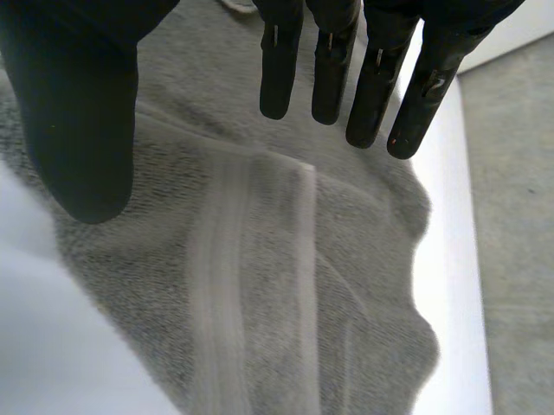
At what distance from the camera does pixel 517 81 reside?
0.738 m

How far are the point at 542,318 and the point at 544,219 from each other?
0.172m

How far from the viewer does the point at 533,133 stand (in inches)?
26.20

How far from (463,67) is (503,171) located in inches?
11.94

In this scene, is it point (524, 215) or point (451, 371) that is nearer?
point (451, 371)

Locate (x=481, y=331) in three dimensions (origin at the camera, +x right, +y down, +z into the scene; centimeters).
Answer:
(34.9, 21.3, 56.7)

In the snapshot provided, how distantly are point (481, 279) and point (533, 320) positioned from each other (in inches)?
3.86

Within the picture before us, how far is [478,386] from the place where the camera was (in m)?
0.508

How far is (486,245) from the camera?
2.098ft

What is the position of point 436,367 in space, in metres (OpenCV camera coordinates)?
(0.200, 0.201, 0.415)

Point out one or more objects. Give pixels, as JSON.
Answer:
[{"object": "woven band", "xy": [218, 287]}]

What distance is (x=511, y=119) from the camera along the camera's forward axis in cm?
71.0

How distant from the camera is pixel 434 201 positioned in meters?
0.555

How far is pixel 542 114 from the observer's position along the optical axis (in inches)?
26.40

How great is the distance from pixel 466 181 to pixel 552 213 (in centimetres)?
15.5

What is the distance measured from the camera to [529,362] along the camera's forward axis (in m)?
0.524

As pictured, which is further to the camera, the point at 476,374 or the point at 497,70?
the point at 497,70
